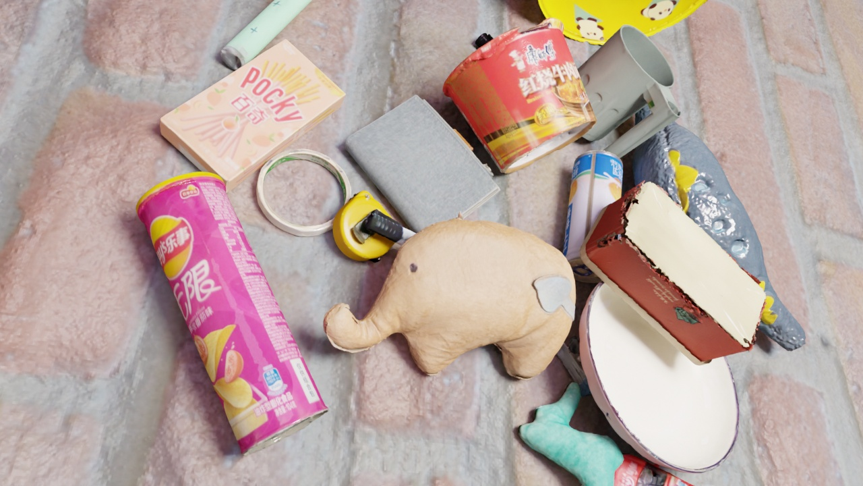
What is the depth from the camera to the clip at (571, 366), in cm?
58.5
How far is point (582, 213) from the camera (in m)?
0.621
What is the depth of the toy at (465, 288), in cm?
53.4
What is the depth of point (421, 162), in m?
0.597
